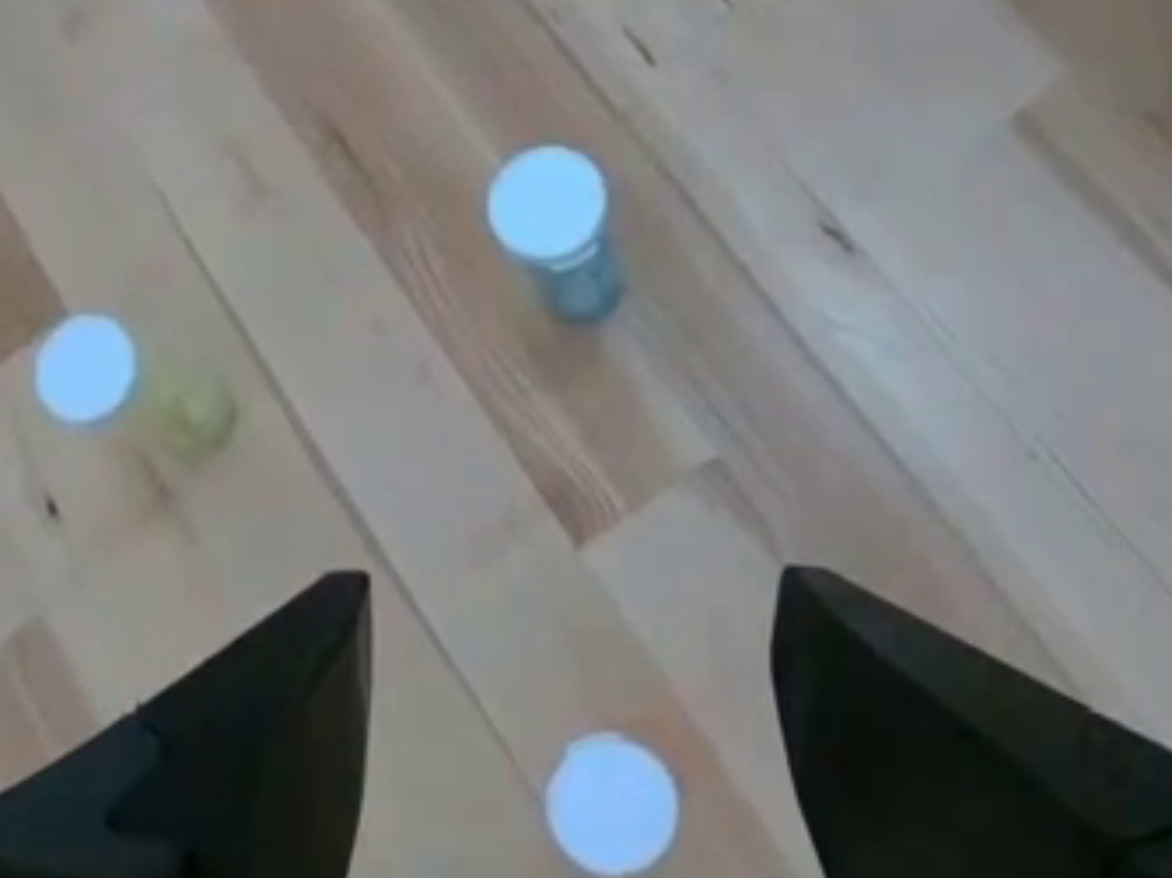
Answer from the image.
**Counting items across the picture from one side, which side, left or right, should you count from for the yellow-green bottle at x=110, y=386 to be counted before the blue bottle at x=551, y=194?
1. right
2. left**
2

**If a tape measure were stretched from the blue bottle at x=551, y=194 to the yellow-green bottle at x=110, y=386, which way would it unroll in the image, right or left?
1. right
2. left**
2

